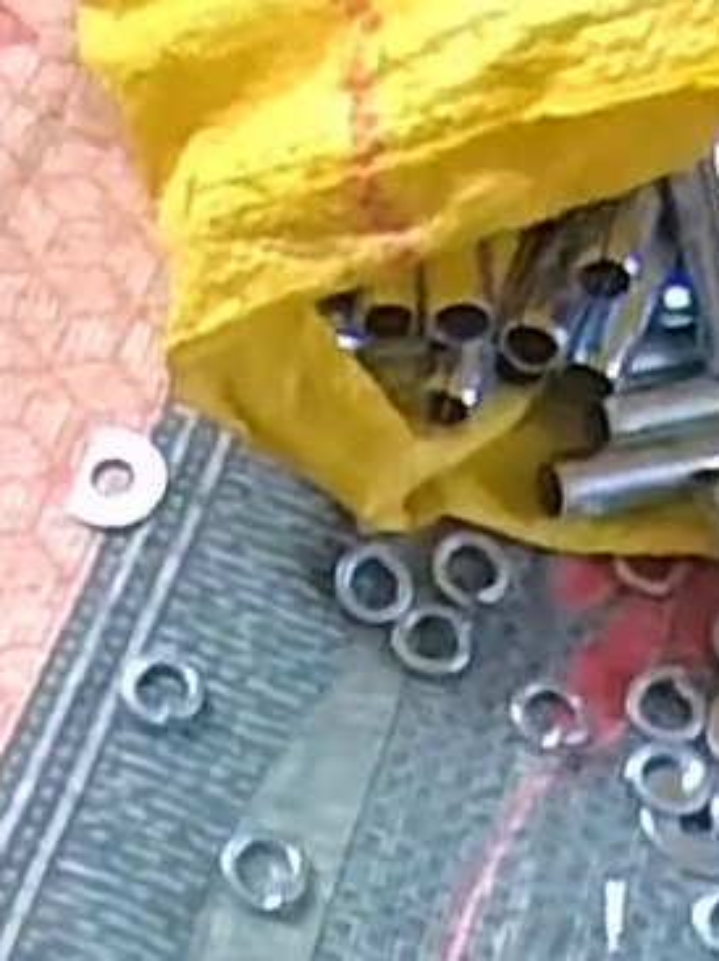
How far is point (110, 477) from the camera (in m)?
0.306
